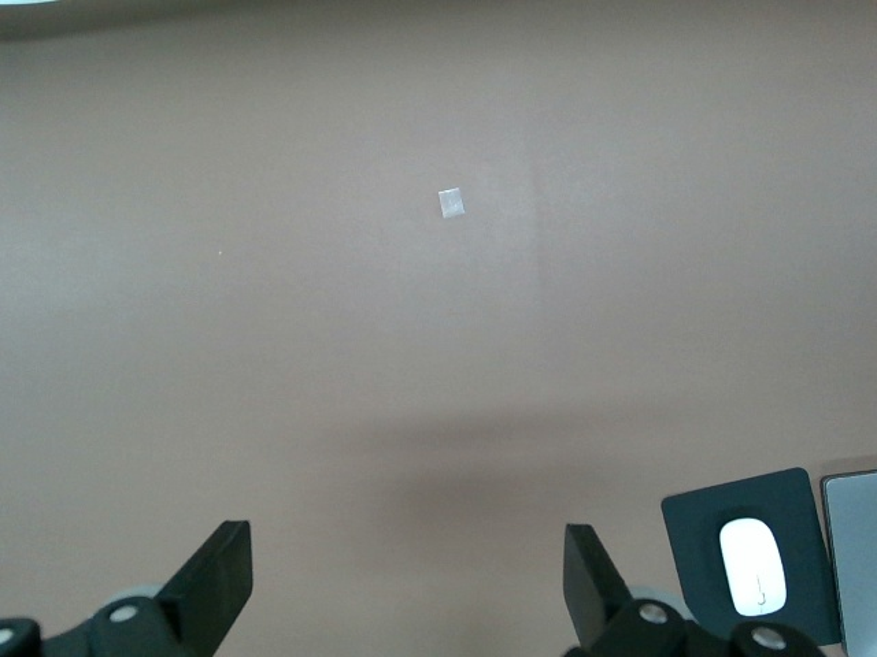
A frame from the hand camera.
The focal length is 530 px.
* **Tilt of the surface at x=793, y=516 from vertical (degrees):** 88
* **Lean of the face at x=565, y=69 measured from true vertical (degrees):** 90
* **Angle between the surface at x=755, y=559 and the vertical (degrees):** 80
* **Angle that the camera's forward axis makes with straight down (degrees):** 7
